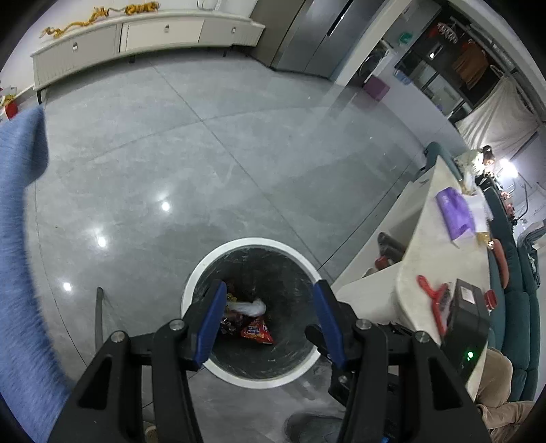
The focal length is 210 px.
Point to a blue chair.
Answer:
(20, 211)

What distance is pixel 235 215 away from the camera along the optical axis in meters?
0.661

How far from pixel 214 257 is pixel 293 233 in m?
0.442

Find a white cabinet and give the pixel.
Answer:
(143, 34)

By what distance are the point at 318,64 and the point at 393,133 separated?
3.778 feet

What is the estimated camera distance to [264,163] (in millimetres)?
822

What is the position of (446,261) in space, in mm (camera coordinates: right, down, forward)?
(371, 66, 321)

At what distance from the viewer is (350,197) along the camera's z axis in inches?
37.43

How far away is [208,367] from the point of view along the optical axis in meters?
0.231

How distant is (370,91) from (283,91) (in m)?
2.257

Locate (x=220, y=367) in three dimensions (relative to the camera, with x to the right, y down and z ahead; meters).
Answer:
(-0.069, 0.191, 0.240)

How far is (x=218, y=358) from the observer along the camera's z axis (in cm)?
28.1

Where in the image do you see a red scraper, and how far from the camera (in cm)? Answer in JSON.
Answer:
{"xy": [435, 296], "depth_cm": 24.1}

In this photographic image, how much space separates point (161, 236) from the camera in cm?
53.8

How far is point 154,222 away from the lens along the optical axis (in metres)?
0.547

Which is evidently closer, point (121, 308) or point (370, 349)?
point (370, 349)

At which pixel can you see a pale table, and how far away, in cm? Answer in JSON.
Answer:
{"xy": [440, 245], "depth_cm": 33.4}

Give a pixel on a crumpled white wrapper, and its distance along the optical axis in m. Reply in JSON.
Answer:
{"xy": [249, 307], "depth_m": 0.407}

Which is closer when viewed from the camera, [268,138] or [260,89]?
[268,138]

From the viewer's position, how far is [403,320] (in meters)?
0.226

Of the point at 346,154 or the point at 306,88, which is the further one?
the point at 306,88

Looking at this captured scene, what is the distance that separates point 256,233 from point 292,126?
716mm

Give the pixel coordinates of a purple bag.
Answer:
(456, 215)
